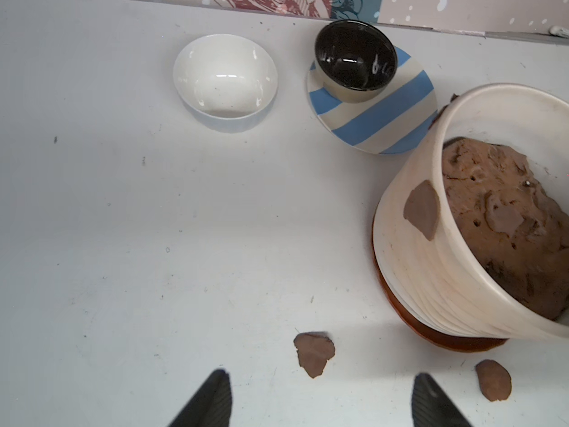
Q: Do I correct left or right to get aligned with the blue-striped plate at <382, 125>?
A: right
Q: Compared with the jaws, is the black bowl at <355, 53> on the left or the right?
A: right
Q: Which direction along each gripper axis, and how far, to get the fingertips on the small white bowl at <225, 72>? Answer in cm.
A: left 12.8; up 5.9; forward 36.8
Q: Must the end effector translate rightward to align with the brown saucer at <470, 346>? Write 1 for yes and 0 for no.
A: 1
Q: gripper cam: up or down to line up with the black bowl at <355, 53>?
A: up
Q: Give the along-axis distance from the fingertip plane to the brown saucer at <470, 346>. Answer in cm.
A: 17.8
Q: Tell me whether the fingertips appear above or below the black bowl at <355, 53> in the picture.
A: below
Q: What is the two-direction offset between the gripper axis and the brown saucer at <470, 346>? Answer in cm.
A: right 16.3; down 19.2
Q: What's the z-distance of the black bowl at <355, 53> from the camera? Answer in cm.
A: 43.8
